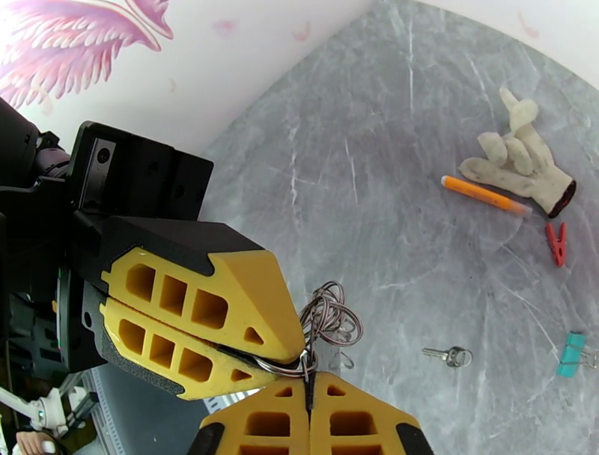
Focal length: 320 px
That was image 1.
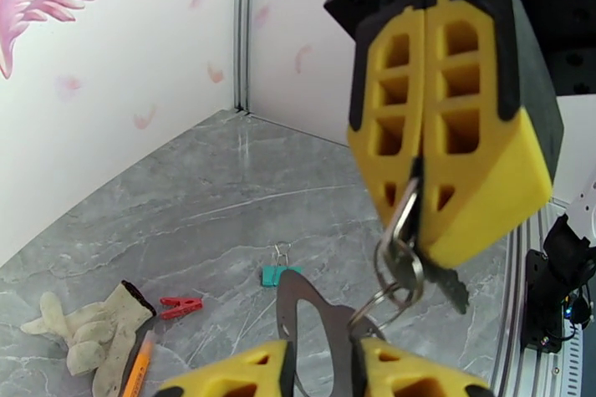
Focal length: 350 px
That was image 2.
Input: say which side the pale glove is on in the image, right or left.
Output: Left
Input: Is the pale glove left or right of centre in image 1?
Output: Right
